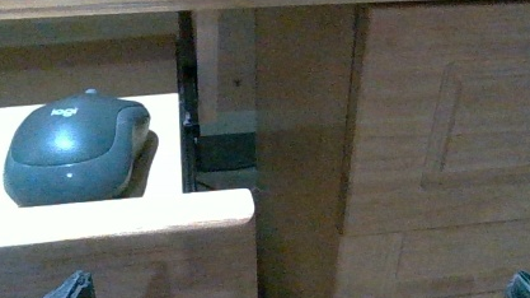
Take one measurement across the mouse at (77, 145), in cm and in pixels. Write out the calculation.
Actual size ≈ 6.0 cm
Endpoints: (8, 152), (145, 140)
Size in the image = √((145 − 8)² + (152 − 140)²) = 138 px
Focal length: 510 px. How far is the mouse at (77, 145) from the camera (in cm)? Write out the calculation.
Depth = focal length × actual size / size in the image = 510 × 6.0 / 138 = 22.2 cm
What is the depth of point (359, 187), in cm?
41.5
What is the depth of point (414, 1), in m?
0.34
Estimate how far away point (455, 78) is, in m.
0.37
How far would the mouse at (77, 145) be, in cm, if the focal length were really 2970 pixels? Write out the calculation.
Depth = focal length × actual size / size in the image = 2970 × 6.0 / 138 = 129.1 cm
